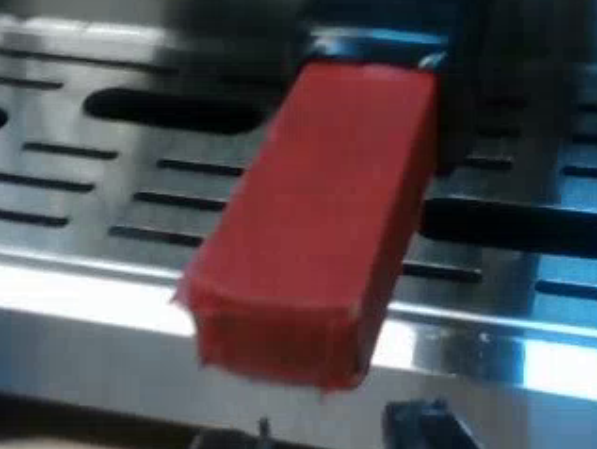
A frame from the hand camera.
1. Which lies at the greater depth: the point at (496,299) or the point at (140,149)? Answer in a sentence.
The point at (140,149) is further away.
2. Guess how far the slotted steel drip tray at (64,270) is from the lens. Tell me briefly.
29.0 cm.
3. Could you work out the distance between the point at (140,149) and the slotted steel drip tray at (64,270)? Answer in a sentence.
I'd say 5.3 cm.
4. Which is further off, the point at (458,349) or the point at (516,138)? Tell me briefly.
Farther: the point at (516,138)
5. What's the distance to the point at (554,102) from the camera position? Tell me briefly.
Approximately 33.2 cm.
